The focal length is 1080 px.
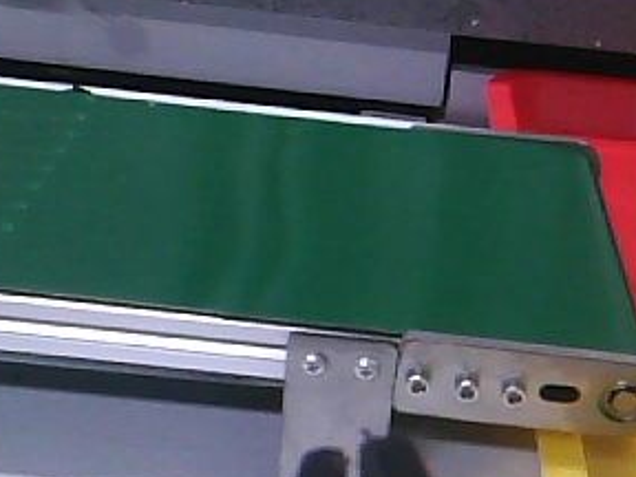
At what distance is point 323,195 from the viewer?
15.54 inches

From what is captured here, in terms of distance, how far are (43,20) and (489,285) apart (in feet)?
1.26

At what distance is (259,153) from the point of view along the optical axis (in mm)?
421

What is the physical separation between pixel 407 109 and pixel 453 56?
0.04 metres

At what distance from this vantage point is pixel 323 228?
374 millimetres

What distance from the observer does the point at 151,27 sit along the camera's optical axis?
0.63 m

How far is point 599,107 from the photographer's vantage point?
0.62 metres

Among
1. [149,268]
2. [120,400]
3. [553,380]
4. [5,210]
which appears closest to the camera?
[553,380]

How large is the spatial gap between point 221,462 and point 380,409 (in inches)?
2.77

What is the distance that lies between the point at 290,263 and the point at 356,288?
0.02 m

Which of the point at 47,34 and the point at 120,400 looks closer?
the point at 120,400

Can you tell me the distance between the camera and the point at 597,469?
1.234 ft

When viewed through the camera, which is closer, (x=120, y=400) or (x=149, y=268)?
(x=149, y=268)

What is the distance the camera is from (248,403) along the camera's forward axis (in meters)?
0.40

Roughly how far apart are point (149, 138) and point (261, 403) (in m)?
0.11

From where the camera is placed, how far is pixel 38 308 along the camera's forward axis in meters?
0.33

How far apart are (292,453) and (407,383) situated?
48 millimetres

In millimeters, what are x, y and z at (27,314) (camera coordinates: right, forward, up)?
(-86, 326, -23)

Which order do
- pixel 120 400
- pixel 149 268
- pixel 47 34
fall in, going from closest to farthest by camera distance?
1. pixel 149 268
2. pixel 120 400
3. pixel 47 34

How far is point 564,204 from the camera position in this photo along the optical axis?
40.2cm

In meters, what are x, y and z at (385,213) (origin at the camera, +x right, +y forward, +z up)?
(0.024, 0.386, 0.009)

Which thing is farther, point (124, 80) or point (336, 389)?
point (124, 80)

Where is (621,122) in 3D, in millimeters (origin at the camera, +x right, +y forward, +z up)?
(174, 619, 66)
